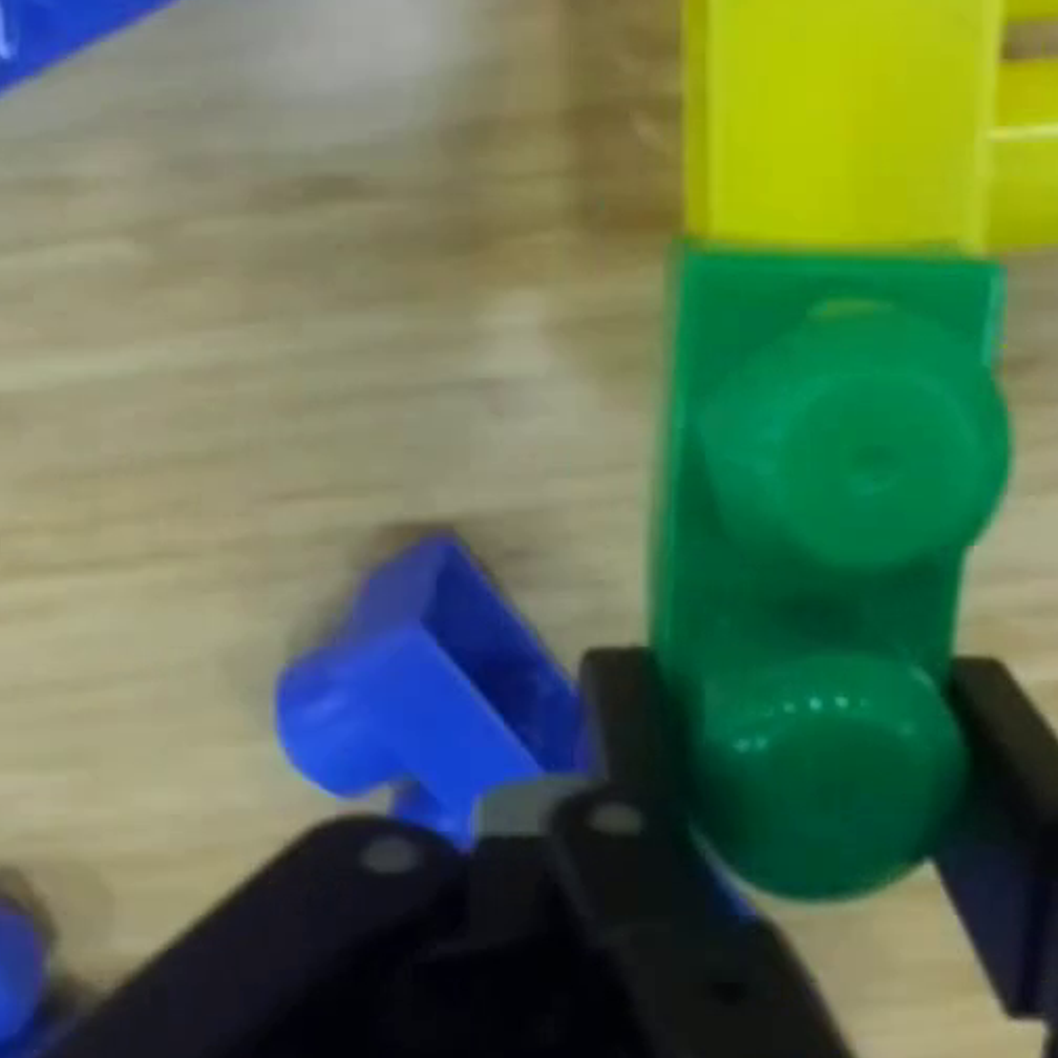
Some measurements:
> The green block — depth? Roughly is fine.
About 145 millimetres
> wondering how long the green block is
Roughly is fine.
About 64 millimetres
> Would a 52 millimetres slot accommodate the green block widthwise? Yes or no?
Yes
